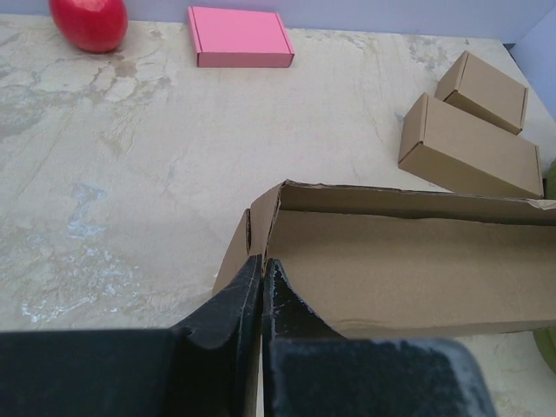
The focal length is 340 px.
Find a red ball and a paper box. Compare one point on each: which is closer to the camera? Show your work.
Red ball: at (93, 25), depth ≈ 35.8 cm
Paper box: at (230, 38), depth ≈ 43.3 cm
Depths: 35.8 < 43.3
Closer: red ball
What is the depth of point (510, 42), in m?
0.691
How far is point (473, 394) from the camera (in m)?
0.030
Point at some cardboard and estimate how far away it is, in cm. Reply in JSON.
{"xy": [450, 148], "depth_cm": 42.1}
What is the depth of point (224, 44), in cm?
42.6
